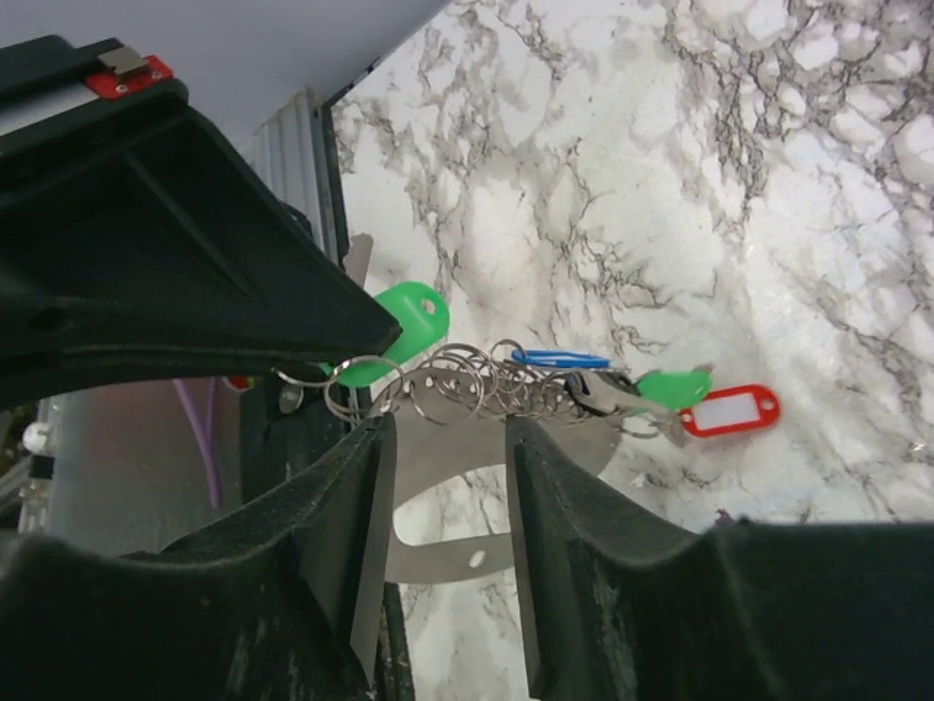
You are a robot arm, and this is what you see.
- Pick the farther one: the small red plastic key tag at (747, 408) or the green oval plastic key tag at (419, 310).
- The small red plastic key tag, I'd say.
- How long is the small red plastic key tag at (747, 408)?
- Roughly 4.6 cm.
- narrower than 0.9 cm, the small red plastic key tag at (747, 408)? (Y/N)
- N
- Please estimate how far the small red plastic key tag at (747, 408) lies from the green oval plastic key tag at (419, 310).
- ~19.0 cm
